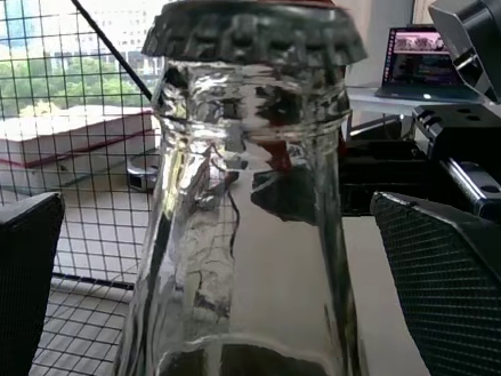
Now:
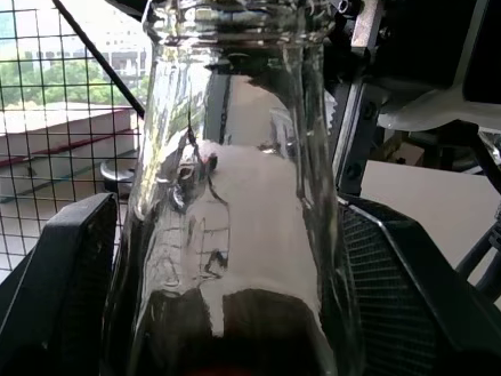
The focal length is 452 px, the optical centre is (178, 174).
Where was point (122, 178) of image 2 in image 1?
[145, 173]
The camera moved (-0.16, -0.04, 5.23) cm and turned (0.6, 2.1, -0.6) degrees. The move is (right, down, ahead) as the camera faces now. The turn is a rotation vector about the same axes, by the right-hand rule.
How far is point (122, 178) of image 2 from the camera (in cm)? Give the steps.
In image 1: (145, 173)
Lens distortion: small
Without the rotation = (145, 173) rotated by (-0.6, -2.1, 0.6) degrees = (128, 177)
Parallax in x = 128 − 122 = 6 px, too small to triangulate
Depth by eye ≈ 44.7 cm
